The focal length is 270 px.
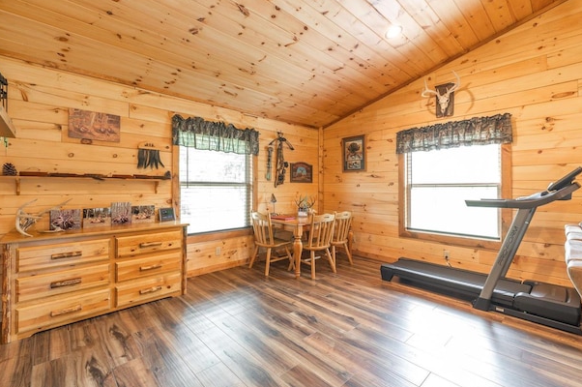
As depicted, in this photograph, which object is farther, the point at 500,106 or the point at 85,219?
the point at 500,106

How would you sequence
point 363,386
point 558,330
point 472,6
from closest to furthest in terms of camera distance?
point 363,386, point 558,330, point 472,6

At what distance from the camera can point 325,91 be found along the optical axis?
4.11 meters

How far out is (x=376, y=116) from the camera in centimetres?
456

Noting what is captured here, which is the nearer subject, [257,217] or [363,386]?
[363,386]

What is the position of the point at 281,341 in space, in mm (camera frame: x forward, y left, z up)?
(2169, 76, -1168)

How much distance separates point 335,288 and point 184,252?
182 cm

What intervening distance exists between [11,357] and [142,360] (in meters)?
0.97

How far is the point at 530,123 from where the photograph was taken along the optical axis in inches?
127

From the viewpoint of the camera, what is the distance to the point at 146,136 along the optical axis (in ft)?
10.7

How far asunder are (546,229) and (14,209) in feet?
18.1

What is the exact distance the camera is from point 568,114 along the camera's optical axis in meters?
3.01

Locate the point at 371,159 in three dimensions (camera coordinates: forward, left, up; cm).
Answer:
(461, -136, 58)

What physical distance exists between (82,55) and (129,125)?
782mm

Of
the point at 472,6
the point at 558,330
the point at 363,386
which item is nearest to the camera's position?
the point at 363,386

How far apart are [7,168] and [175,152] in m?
1.56

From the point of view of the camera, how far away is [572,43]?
2.99 m

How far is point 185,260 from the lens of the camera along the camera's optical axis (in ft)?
10.0

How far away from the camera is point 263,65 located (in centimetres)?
326

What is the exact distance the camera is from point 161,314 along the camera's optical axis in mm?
2588

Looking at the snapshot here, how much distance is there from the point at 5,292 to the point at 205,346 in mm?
1615

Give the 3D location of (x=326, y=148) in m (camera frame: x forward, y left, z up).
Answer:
(5.34, -0.69, 0.89)
